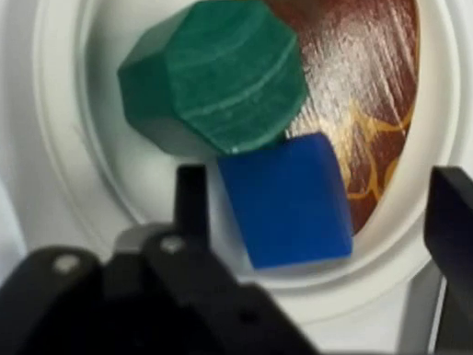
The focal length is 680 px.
Does a band rising from the image's bottom edge touch the dark green faceted block seen at 235,76 before it touches the blue block seen at 289,200?
no
If you slide a card upward over the picture from the bottom, which of the blue block seen at 289,200 or the dark green faceted block seen at 235,76 disappears sooner?
the blue block
